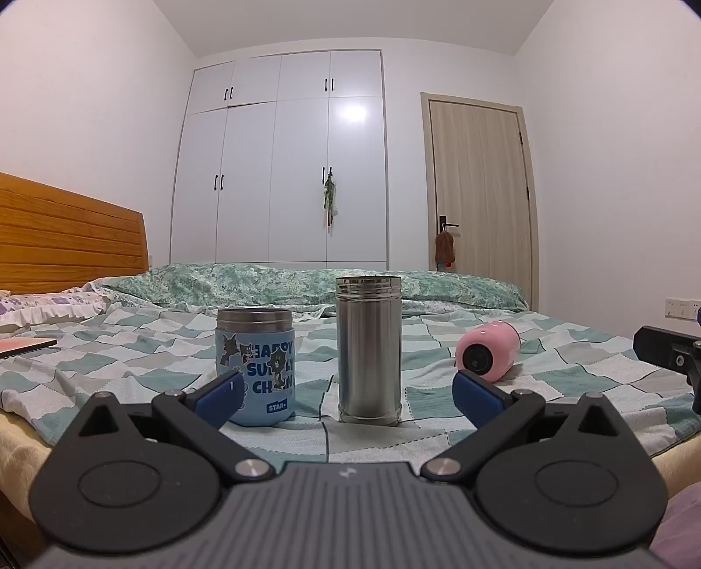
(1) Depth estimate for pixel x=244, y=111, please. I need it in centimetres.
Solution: I'd say 233.0 cm.
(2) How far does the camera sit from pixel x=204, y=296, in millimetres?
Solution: It's about 1185 mm away.
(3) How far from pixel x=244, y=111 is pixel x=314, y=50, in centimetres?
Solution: Around 84.1 cm, point to point.
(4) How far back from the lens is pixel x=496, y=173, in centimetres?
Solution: 231.4 cm, roughly.
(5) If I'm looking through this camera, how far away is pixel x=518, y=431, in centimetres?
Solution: Roughly 7.1 cm.
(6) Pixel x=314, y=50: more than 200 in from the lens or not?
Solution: No.
